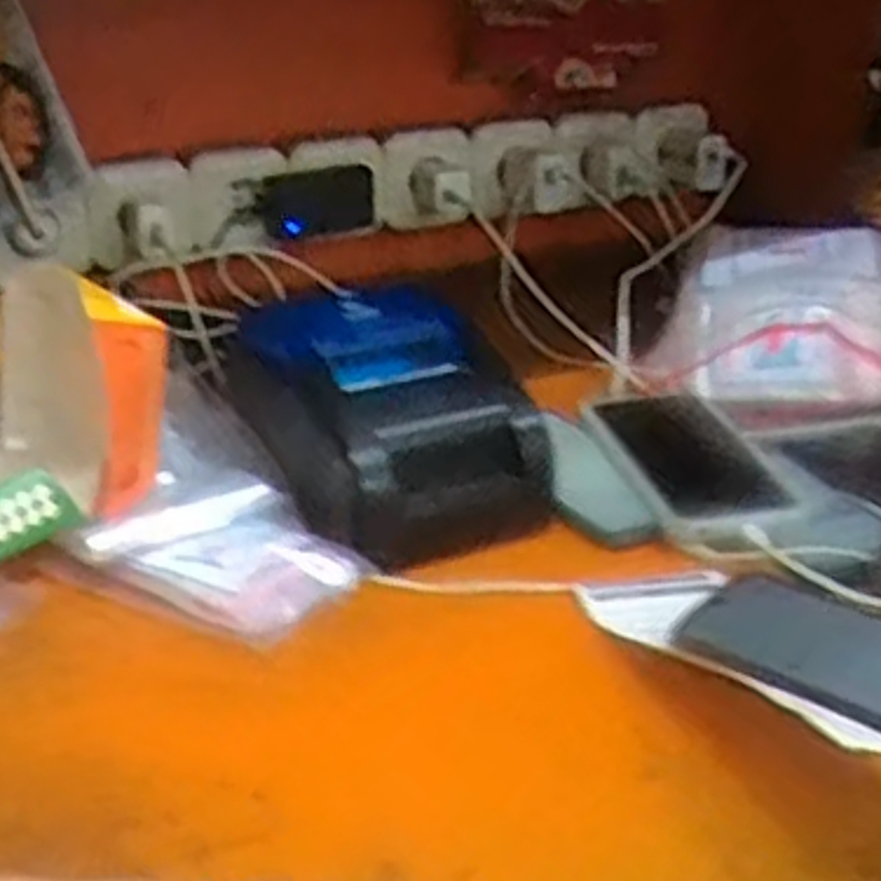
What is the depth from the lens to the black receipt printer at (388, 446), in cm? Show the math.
Edge pixels: (238, 415), (540, 415)
Real span across the view ≈ 17.0 cm
Apparent span = 540 - 238 = 302 px
Focal length ≈ 1310 px
Depth = focal length · real span / apparent span = 1310 · 17.0 / 302 = 73.7 cm
